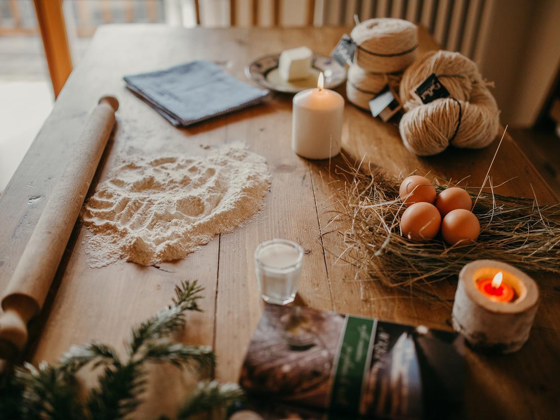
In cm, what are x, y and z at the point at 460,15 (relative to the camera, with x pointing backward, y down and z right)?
(-234, -92, 85)

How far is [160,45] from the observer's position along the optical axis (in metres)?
1.57

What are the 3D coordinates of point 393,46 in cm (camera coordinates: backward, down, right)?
(-111, -37, 25)

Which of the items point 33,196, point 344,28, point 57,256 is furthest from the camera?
point 344,28

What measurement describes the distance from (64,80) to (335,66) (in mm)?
1067

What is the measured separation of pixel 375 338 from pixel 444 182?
1.53 ft

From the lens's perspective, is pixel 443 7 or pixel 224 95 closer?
pixel 224 95

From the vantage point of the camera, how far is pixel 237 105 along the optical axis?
122 centimetres

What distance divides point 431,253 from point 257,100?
0.66 metres

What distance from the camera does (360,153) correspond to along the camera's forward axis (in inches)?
42.0

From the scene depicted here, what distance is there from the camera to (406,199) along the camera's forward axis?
81 centimetres

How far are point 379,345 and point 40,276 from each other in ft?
1.49

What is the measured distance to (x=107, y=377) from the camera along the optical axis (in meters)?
0.54

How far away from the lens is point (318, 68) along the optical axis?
4.69 ft

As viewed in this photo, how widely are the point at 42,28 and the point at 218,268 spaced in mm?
1515

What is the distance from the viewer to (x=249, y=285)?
0.73m

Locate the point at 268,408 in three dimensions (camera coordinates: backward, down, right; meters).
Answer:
(-0.54, 0.22, -0.01)

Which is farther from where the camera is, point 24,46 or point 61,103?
point 24,46

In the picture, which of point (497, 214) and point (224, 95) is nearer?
point (497, 214)

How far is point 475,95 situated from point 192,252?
0.68 m

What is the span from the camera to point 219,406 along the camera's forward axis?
54 cm

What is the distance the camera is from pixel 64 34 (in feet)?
5.99

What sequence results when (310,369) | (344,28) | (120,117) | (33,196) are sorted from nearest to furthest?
1. (310,369)
2. (33,196)
3. (120,117)
4. (344,28)
